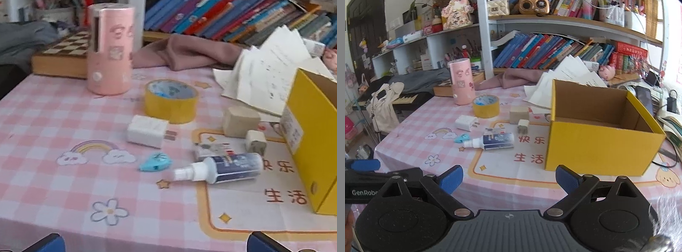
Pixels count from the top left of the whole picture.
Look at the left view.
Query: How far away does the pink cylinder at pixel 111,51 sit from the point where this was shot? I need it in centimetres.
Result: about 46.0 cm
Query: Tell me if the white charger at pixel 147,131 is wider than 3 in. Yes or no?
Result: no
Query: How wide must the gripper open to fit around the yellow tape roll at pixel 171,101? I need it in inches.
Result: about 3.4 in
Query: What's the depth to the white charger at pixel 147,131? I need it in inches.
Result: about 15.4 in
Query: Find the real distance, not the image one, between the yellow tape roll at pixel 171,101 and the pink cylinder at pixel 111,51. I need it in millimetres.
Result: about 143 mm
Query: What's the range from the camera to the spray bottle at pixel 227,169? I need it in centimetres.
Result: about 33.9 cm
